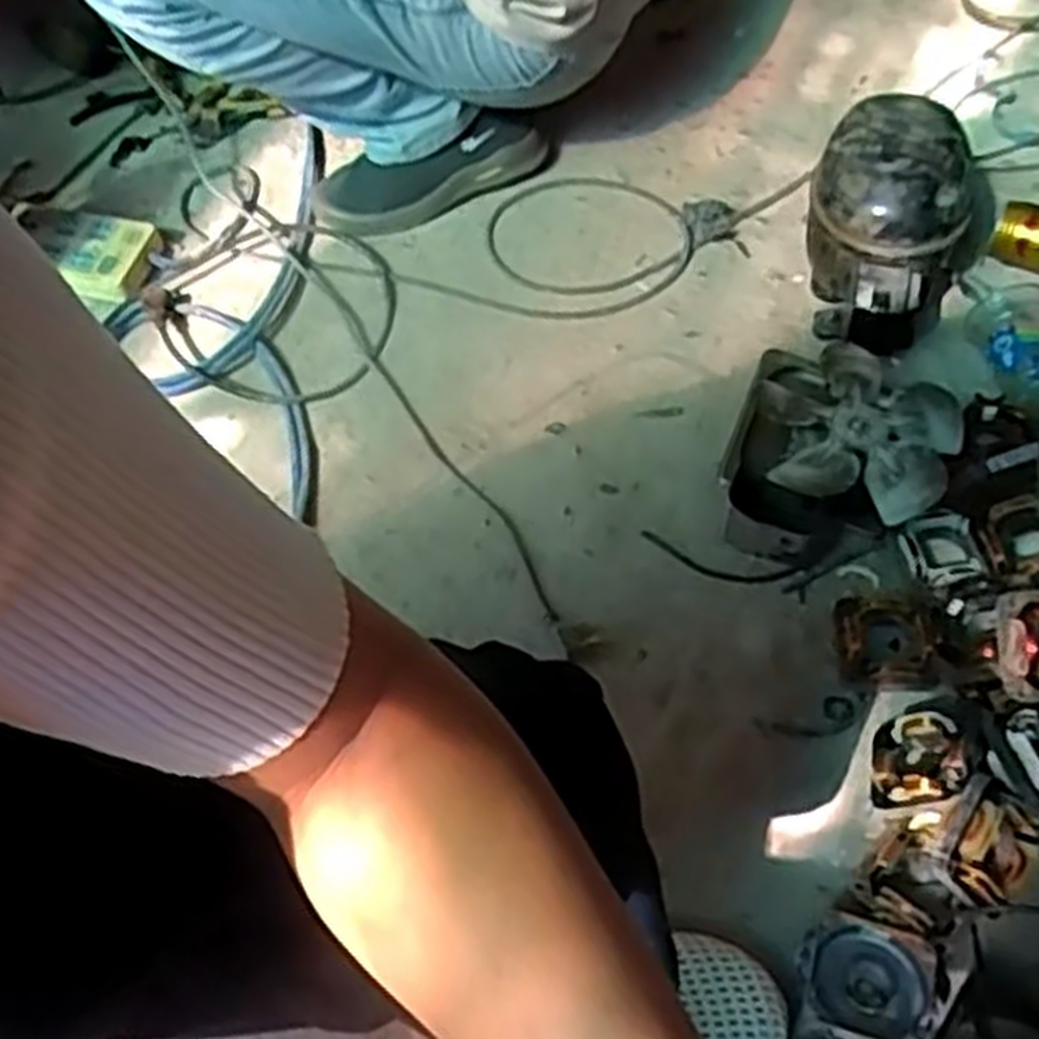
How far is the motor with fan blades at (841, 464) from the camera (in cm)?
99.9
